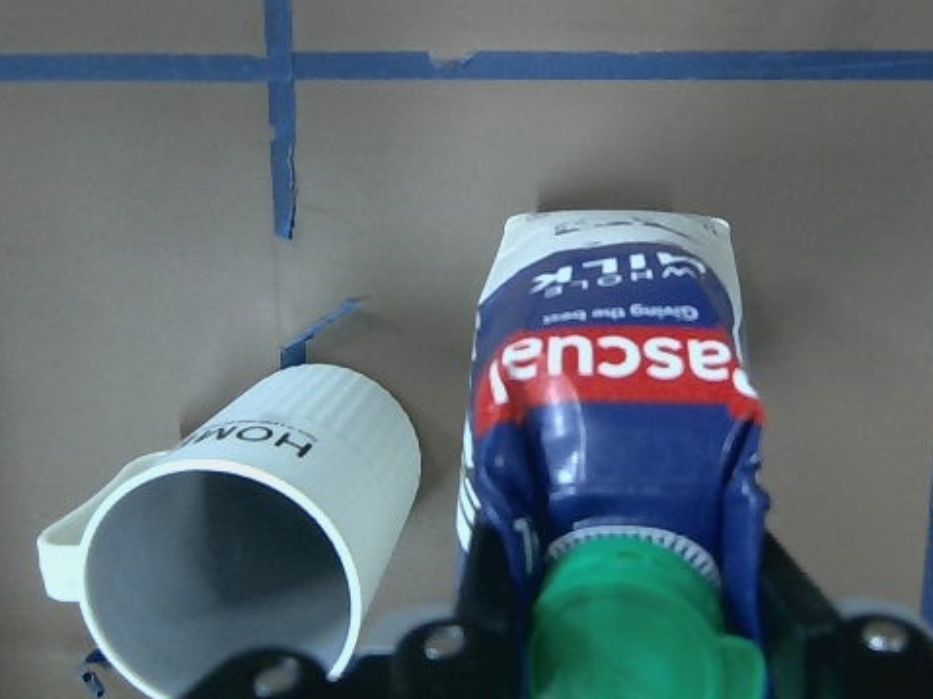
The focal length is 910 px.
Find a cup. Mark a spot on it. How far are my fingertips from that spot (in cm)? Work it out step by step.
Where the fingertips would meet: at (617, 557), depth ~ 16.0 cm
Cup: at (168, 544), depth ~ 30.2 cm
Ahead = object depth - fingertip depth = 30.2 - 16.0 = 14.2 cm
Right of the fingertips ~ -14.0 cm
Down from the fingertips ~ 4.7 cm
Total distance = sqrt(ahead**2 + right**2 + down**2) = sqrt(14.2**2 + (-14.0)**2 + 4.7**2) = 20.5 cm
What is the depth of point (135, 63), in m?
0.33
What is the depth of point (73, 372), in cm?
35.5
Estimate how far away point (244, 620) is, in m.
0.31
